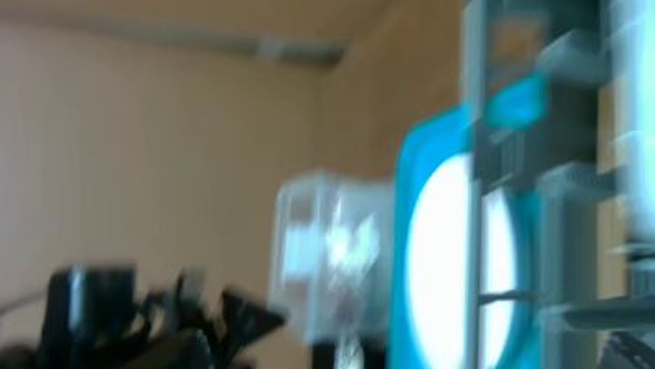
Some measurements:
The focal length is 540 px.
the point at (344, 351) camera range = 78.8 cm.
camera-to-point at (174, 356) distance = 8.8 cm.
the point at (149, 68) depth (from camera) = 111.3 cm.
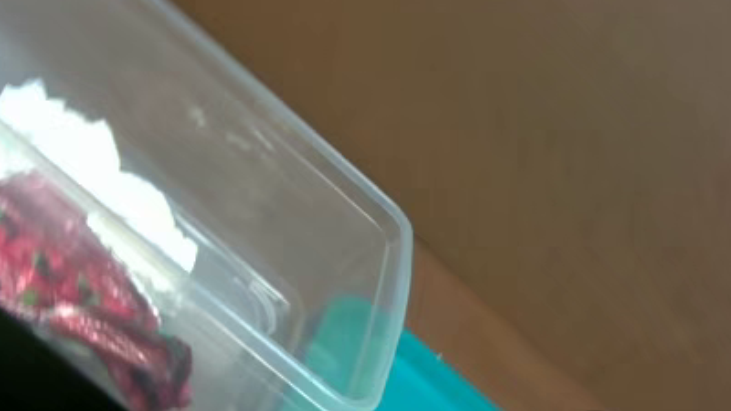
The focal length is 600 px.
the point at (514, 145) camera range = 59.7 cm.
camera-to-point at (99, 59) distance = 34.9 cm.
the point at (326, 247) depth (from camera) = 37.3 cm.
